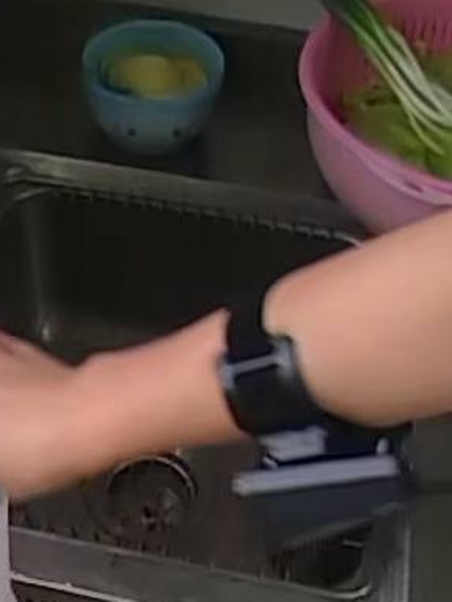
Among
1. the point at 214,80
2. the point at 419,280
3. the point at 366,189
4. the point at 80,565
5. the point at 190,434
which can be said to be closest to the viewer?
the point at 419,280

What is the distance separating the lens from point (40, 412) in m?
0.456

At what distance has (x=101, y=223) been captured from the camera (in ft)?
2.645

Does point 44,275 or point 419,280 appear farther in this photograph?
point 44,275

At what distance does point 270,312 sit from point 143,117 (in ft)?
1.263

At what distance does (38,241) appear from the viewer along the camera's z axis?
821mm

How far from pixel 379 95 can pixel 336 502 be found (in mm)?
457

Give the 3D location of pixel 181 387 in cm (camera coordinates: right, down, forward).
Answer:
(-2.0, 3.7, 42.3)

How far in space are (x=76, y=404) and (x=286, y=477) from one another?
4.10 inches

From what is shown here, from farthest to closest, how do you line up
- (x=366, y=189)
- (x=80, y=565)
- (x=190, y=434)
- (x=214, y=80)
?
1. (x=214, y=80)
2. (x=366, y=189)
3. (x=80, y=565)
4. (x=190, y=434)

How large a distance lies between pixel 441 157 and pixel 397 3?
15.4 centimetres

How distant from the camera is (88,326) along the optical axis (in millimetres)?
878

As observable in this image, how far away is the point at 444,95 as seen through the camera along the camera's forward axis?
0.705 m

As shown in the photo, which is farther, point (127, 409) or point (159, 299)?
point (159, 299)

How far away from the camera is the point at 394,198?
2.136 ft

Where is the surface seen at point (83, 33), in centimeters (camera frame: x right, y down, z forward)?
(-11.9, -22.4, 80.8)

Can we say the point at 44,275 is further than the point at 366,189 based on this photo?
Yes

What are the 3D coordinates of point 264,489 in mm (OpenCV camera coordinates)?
(16, 78, 411)

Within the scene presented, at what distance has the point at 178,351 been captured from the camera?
43.0cm

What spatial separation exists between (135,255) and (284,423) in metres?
0.440

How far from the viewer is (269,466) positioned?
41.5cm

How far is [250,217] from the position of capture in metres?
0.795

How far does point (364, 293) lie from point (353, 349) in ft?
0.073
